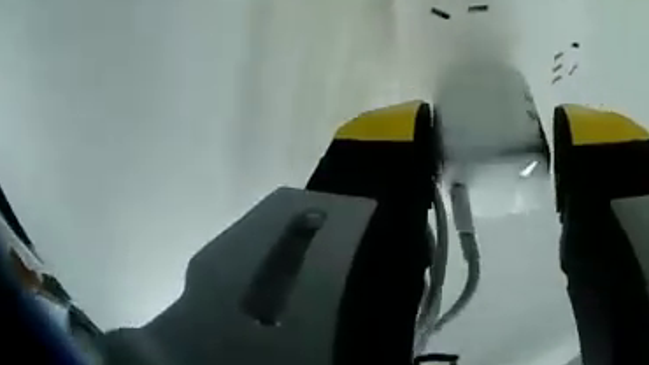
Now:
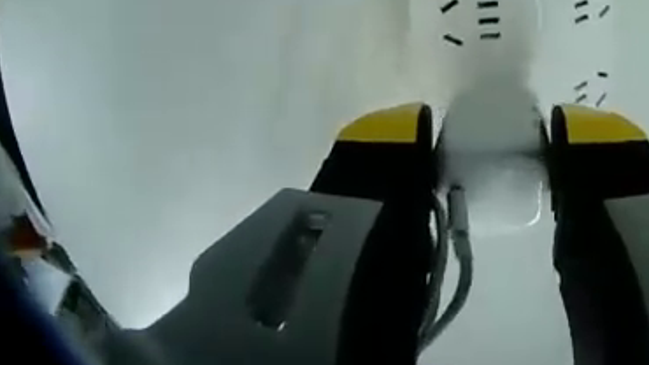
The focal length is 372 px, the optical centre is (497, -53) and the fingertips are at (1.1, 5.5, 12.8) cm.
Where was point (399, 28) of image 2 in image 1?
[383, 0]
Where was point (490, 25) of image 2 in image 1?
out of view
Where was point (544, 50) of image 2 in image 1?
[527, 22]
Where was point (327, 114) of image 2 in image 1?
[308, 96]
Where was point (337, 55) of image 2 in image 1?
[320, 33]
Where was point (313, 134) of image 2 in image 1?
[294, 117]
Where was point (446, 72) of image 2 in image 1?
[432, 46]
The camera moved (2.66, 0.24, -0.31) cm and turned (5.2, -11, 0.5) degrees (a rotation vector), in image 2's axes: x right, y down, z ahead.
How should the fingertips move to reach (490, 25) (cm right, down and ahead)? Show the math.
Same point in image 1: out of view, so can't triangulate
Depth ≈ 16.7 cm
Right of the camera = (x − centre x) × depth ÷ focal length = (490 − 497) × 16.7 ÷ 372 = -0.3 cm
Down from the camera = (y − centre y) × depth ÷ focal length = (25 − (-53)) × 16.7 ÷ 372 = 3.5 cm
From the fingertips = (right, down, depth) − fingertips = (-0.3, 3.5, 16.7) − (1.1, 5.5, 12.8) = (-1.4, -2.0, 3.9) cm
Would the fingertips close on that exact spot? no
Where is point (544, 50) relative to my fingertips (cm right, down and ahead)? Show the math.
Same point in image 1: (527, 22)
Lens distortion: small
Corrected for the turn = (527, 22) rotated by (-5.2, 11, -0.5) degrees = (603, 61)
Shift in x = 603 − 544 = 59 px
Pixels from centre = 603 − 497 = 106 px
Depth = (focal length × move right − pixels from centre × move ahead) ÷ shift = (372 × 2.66 − 106 × (-0.31)) ÷ 59 = (989.52 − (-32.86)) ÷ 59 = 1022.38 ÷ 59 = 17.3 cm
Right of the camera ≈ 2.3 cm
Down from the camera ≈ 4.9 cm
From the fingertips = (right, down, depth) − fingertips = (2.3, 4.9, 17.3) − (1.1, 5.5, 12.8) = (1.2, -0.6, 4.5) cm
Would the fingertips close on that exact spot? no
